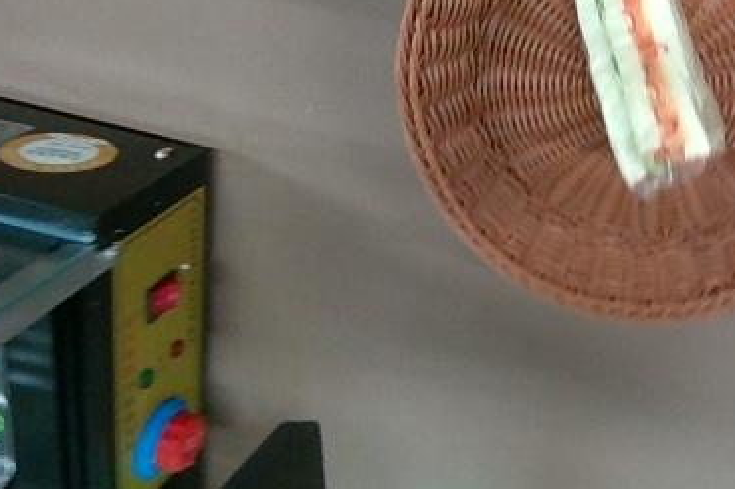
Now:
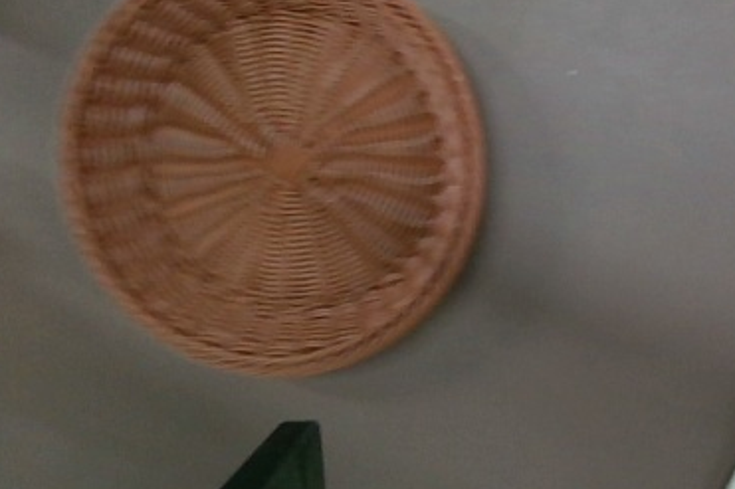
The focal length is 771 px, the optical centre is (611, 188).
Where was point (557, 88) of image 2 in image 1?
out of view
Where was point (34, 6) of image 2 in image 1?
out of view
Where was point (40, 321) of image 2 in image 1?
[401, 286]
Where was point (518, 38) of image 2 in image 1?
out of view
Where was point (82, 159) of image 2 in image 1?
[427, 126]
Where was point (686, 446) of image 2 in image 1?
out of view
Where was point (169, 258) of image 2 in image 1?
[530, 210]
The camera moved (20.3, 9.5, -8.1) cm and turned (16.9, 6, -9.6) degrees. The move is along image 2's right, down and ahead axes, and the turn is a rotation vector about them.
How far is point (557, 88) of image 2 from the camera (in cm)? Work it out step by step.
In image 1: out of view, so can't triangulate
Depth by eye ≈ 56.5 cm
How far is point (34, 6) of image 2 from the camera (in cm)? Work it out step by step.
In image 1: out of view, so can't triangulate
Depth by eye ≈ 56.5 cm
